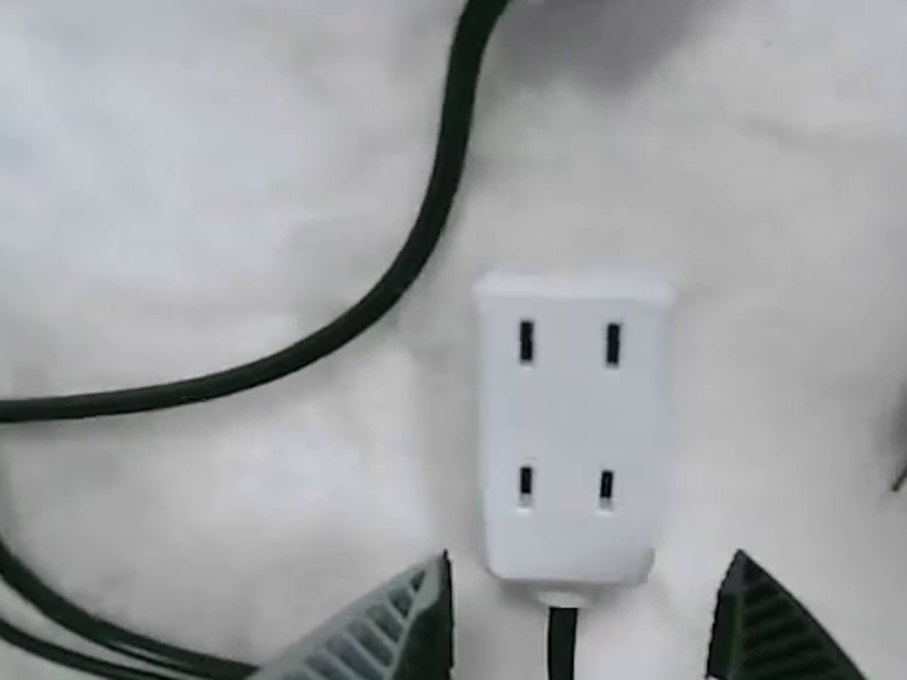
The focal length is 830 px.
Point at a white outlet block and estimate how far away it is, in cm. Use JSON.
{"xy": [572, 421], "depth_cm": 12.1}
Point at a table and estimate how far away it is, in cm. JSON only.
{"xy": [132, 189], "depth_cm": 13.8}
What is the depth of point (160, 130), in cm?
13.5
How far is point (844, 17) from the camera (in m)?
0.120
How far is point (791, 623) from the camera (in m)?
0.106
